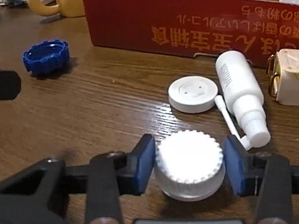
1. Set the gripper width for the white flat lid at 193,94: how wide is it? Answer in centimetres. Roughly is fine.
4 cm or so.
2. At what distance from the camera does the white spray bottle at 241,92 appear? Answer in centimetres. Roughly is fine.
Approximately 20 cm.
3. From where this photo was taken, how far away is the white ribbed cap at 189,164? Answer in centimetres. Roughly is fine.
13 cm from the camera.
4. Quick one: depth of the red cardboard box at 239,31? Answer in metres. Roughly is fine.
It's 0.26 m away.
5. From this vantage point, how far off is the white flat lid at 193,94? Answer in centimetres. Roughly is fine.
Estimated at 23 cm.
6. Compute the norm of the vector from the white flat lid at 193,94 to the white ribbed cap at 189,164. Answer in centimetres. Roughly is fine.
Estimated: 10 cm.
